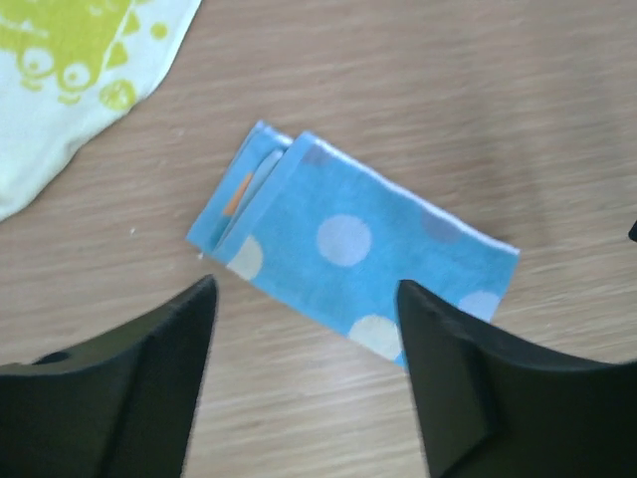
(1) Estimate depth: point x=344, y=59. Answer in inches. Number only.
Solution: 14.3
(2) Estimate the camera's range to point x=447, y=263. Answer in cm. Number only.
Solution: 33.6
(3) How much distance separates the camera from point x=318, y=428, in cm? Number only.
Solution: 33.7
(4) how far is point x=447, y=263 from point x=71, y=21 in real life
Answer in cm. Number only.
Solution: 39.8
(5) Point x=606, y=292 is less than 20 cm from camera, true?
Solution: no
